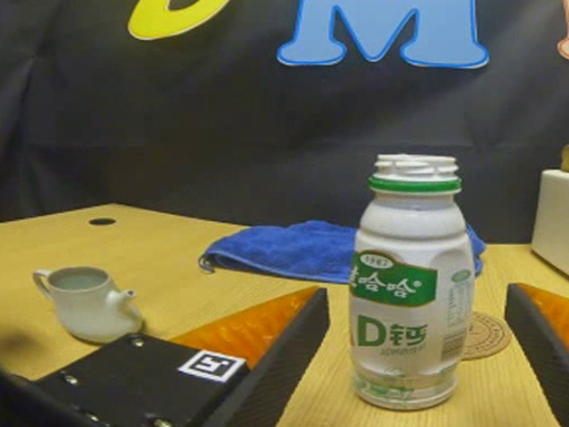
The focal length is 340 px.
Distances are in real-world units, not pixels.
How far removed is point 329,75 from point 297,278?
0.365 m

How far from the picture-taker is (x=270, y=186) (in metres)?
0.602

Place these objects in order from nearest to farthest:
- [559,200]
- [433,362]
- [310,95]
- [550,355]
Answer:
1. [550,355]
2. [433,362]
3. [559,200]
4. [310,95]

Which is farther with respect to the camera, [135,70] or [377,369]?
[135,70]

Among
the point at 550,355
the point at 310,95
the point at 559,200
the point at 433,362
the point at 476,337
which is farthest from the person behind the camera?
the point at 310,95

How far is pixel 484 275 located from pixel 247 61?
55.0cm

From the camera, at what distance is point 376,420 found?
0.160 metres

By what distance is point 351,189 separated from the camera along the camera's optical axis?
1.800ft

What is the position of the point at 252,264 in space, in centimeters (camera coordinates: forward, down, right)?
(40.1, 6.9, -4.2)

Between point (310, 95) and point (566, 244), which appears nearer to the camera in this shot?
point (566, 244)

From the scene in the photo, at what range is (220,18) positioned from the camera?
0.544 m

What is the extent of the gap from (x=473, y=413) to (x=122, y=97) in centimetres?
87.5

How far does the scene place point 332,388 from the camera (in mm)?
199

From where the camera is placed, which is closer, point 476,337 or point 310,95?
point 476,337

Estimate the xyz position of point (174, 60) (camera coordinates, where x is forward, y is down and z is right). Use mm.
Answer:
(608, -343, -263)

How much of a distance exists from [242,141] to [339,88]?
205 mm

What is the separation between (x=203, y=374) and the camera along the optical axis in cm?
7.9

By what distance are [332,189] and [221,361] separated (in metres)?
0.493

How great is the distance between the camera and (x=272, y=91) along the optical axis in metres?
0.550

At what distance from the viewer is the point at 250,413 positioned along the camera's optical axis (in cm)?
7.3

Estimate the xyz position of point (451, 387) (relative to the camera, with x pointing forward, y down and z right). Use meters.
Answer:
(0.159, 0.125, 0.088)

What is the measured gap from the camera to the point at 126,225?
0.594 m

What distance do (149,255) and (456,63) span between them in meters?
0.576
